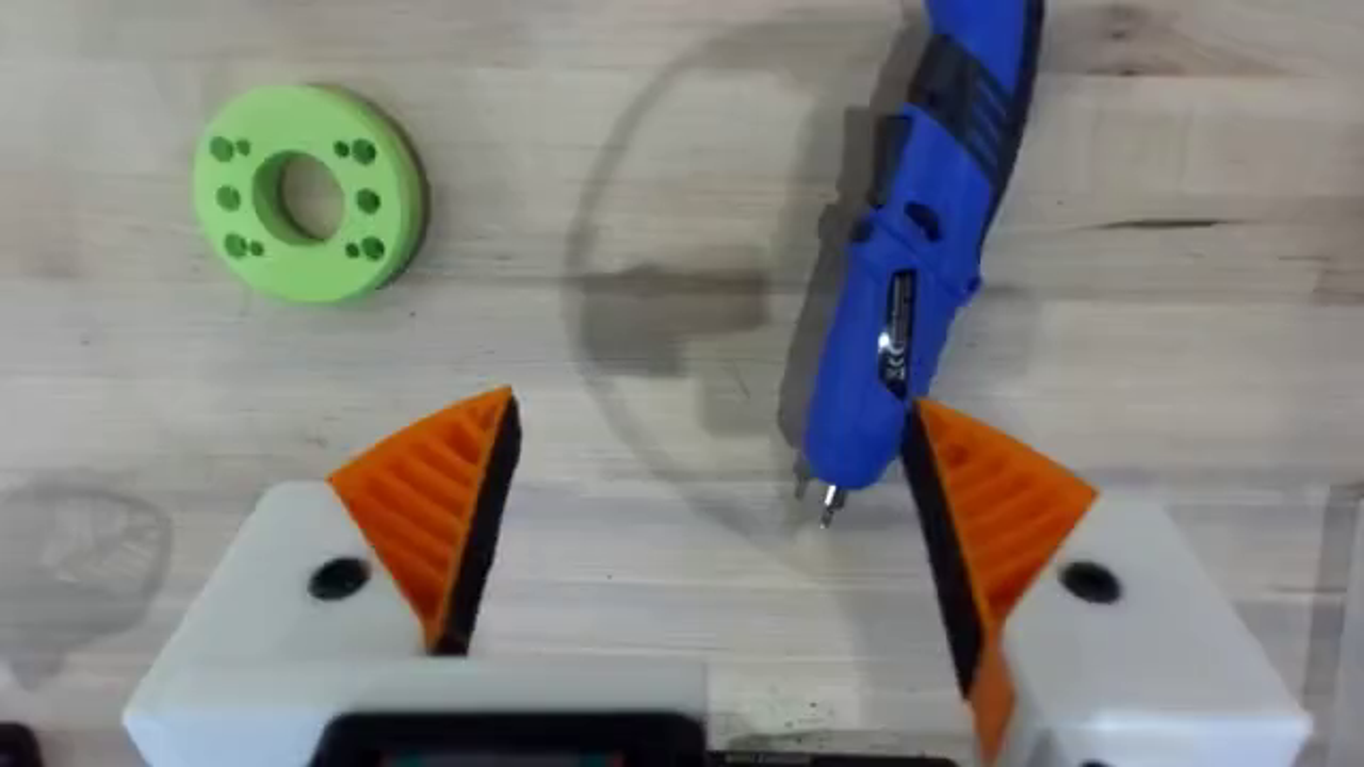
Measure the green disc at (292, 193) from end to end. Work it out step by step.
Physical span ≈ 9.1 cm
Opposite edges: (195, 193), (420, 193)
Apparent span = 420 − 195 = 225 px
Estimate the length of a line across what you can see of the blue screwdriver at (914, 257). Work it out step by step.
Physical span ≈ 5.1 cm
Opposite edges: (851, 242), (979, 274)
Apparent span = √((979 − 851)² + (274 − 242)²) = 132 px
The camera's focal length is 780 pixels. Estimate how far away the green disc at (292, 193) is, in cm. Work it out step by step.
Depth = focal length × physical span / apparent span = 780 × 9.1 / 225 = 31.5 cm
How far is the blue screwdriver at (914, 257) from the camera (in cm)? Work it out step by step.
Depth = focal length × physical span / apparent span = 780 × 5.1 / 132 = 30.1 cm
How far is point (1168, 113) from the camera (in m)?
0.314
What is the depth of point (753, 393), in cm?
35.3
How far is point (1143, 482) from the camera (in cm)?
35.9
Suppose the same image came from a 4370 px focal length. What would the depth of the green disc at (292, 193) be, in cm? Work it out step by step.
Depth = focal length × physical span / apparent span = 4370 × 9.1 / 225 = 176.7 cm
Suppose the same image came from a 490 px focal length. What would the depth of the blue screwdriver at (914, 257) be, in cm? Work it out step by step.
Depth = focal length × physical span / apparent span = 490 × 5.1 / 132 = 18.9 cm
